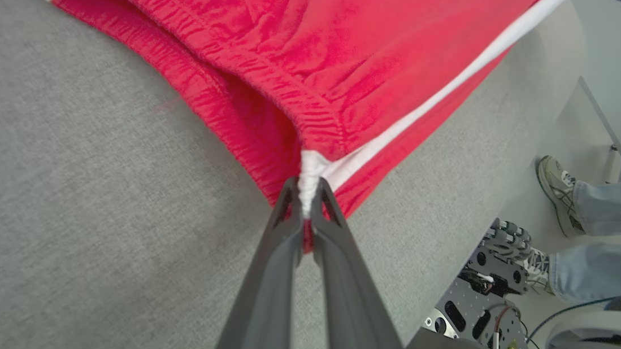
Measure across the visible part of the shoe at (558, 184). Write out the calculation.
Physical span ~ 27.8 cm
Endpoints: (545, 156), (583, 234)
Span in pixels = sqrt((583 - 545)**2 + (234 - 156)**2) = 87 px
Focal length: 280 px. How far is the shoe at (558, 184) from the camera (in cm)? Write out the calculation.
Distance = focal length * physical span / span in pixels = 280 * 27.8 / 87 = 89.5 cm
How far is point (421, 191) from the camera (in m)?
0.219
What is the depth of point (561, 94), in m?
0.361
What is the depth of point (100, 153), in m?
0.130
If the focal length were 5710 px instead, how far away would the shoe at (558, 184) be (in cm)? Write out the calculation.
Distance = focal length * physical span / span in pixels = 5710 * 27.8 / 87 = 1824.6 cm
